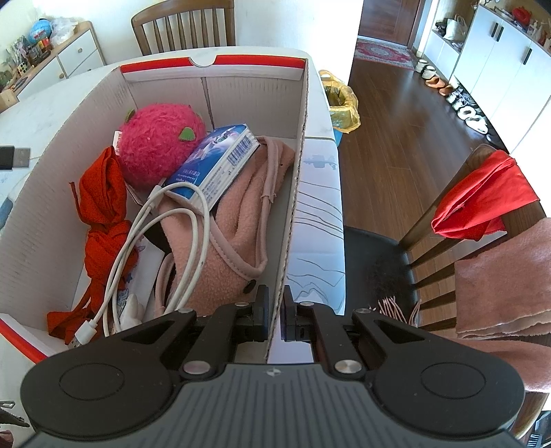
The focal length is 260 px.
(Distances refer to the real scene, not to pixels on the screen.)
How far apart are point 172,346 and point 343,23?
1258 mm

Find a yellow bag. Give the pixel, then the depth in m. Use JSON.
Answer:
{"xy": [341, 107], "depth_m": 1.011}

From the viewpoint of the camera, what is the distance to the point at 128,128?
18.7 centimetres

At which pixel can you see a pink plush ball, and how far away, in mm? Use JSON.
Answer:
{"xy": [158, 141], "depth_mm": 187}

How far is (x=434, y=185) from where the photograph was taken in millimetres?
1152

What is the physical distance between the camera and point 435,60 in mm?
1717

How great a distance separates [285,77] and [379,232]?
942mm

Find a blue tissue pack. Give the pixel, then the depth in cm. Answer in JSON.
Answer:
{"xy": [217, 162], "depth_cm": 18.1}

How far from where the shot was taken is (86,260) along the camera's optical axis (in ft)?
0.55

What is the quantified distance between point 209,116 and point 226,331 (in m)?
0.26

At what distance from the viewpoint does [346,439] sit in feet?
0.11

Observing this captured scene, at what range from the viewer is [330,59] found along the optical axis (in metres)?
1.01

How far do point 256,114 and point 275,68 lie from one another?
0.201 feet

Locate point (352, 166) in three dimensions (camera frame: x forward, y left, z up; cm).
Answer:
(119.5, -38.9, 31.2)

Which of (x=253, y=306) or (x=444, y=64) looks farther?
(x=444, y=64)

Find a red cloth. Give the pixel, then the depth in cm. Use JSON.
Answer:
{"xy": [482, 203], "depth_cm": 29.4}

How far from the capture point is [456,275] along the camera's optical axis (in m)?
0.36

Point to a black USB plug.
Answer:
(14, 158)

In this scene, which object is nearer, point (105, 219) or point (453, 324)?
point (105, 219)

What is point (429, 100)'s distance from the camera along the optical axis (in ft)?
5.09

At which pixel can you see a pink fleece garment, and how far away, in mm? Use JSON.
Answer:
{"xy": [238, 234], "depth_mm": 174}

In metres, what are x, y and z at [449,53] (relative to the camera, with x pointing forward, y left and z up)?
(1.474, -1.582, 1.580)

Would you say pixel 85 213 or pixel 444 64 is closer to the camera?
pixel 85 213
